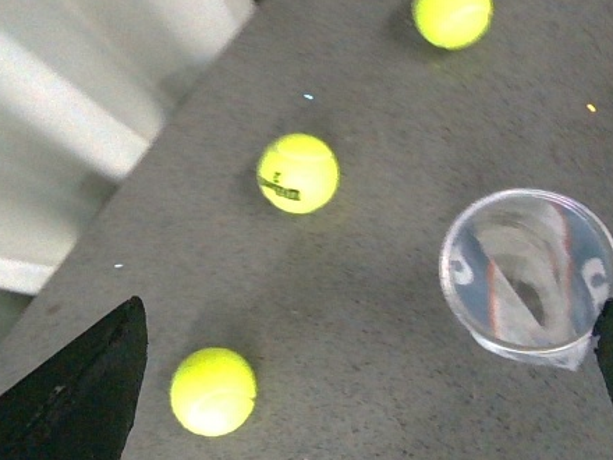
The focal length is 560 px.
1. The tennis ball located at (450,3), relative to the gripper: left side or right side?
Right, judging by the image.
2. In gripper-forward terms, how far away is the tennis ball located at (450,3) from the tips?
That'd be 16.8 in.
